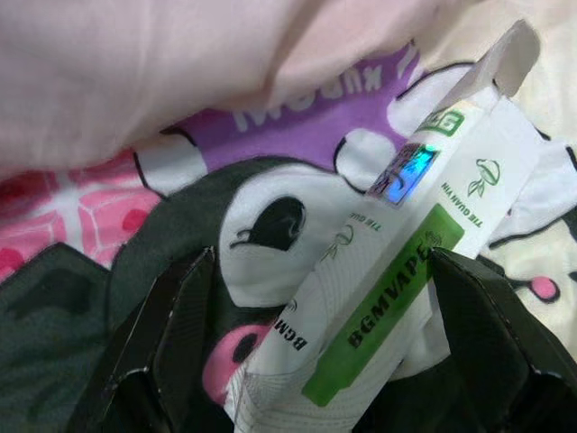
Q: Do you think point column 421, row 92 or point column 100, row 225 is closer to the camera? Answer in JSON.
A: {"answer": "point column 100, row 225"}
Q: Determine whether point column 23, row 308 is positioned at a distance of less than 7 centimetres from the camera. Answer in JSON.
A: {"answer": false}
Q: Point column 303, row 288 — depth? In cm, please. Answer in JSON.
A: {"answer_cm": 10.5}
Q: Could you estimate how far the small white-and-green carton @ column 398, row 261 is from the camera? In cm, please. Answer in JSON.
A: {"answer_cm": 10.4}
Q: From point column 100, row 225, how far is the small white-and-green carton @ column 398, row 261? In cm, please. Answer in JSON.
A: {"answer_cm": 8.6}
Q: What is the depth value of point column 68, row 363? In cm, please. Answer in JSON.
A: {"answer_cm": 9.8}
Q: Checking: how far is point column 211, row 154 from my camera right now? In cm, please. Answer in JSON.
A: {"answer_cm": 11.6}
